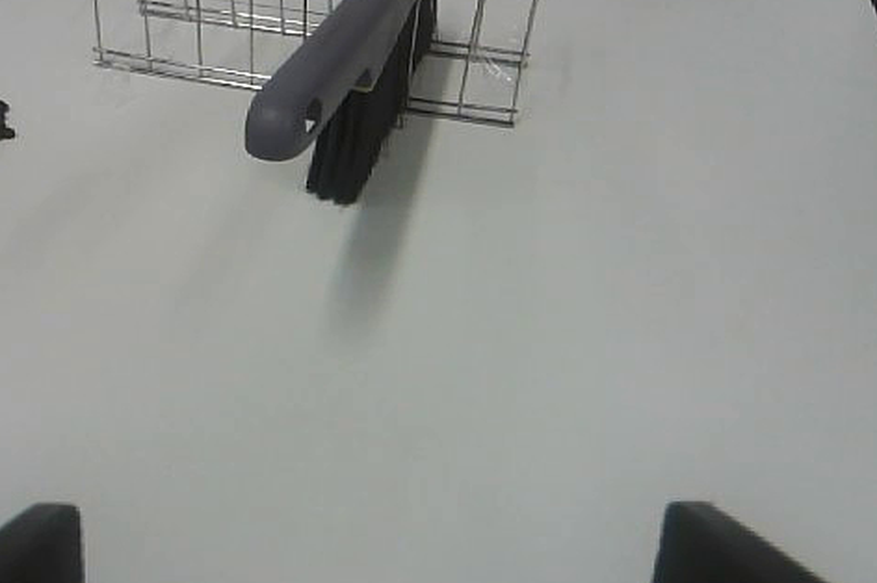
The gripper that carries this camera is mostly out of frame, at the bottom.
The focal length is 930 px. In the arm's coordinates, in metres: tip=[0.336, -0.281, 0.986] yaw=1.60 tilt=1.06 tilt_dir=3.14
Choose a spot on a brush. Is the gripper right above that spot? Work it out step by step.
Brush: pixel (340, 60)
Going straight down, the gripper lands: below the image
Gap right in the image ≈ 0.003 m
Gap up in the image ≈ 0.330 m
Image right, in the arm's axes = (cos(yaw), sin(yaw)) = (cos(1.60), sin(1.60)) = (-0.029, 1.000)
Image up, in the arm's axes = (-sin(yaw), cos(yaw)) = (-1.000, -0.029)
Move = gap right × image right + gap up × image up = 0.003 × (-0.029, 1.000) + 0.330 × (-1.000, -0.029) = (-0.330, -0.007) m
New position = tip + move = (0.336, -0.281) + (-0.330, -0.007) = (0.006, -0.288) m
Length of the move = √((-0.330)² + (-0.007)²) = 0.330 m
Lined up (within 0.02 m)? 0.330 ≥ 0.02, so no
